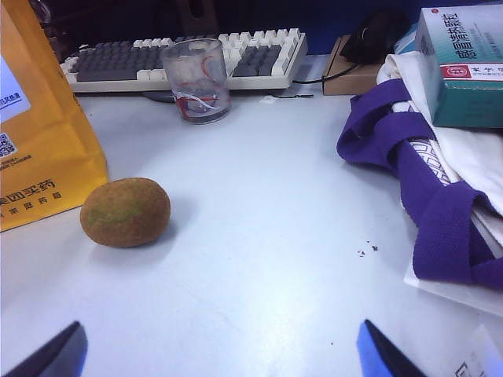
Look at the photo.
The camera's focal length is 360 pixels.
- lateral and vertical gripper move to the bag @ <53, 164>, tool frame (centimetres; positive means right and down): [-18.3, 7.3]
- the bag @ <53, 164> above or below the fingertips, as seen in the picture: above
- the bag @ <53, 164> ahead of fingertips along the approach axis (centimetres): 22.7
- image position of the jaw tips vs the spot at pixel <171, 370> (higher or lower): higher
